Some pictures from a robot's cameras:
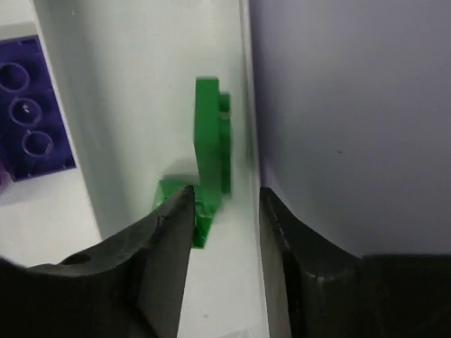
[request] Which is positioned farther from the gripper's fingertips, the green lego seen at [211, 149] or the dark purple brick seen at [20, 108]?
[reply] dark purple brick
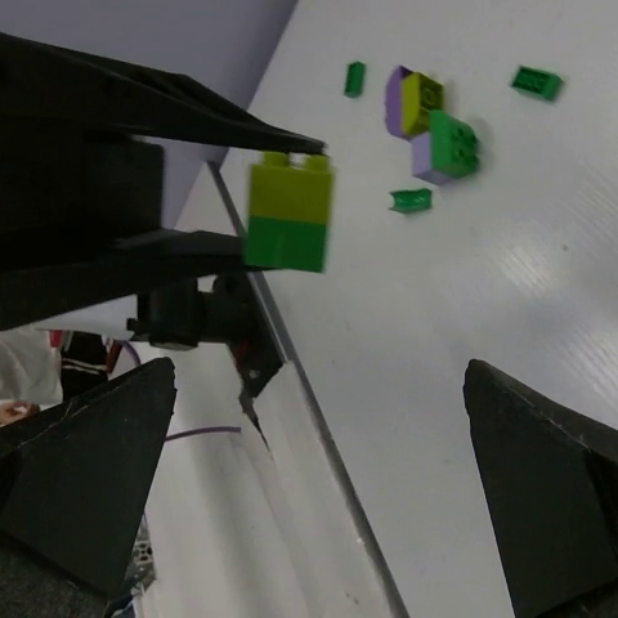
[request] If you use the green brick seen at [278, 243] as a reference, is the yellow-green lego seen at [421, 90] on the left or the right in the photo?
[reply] right
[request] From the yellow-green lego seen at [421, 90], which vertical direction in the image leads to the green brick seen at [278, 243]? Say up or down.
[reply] down
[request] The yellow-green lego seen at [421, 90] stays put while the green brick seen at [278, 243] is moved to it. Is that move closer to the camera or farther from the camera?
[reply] farther
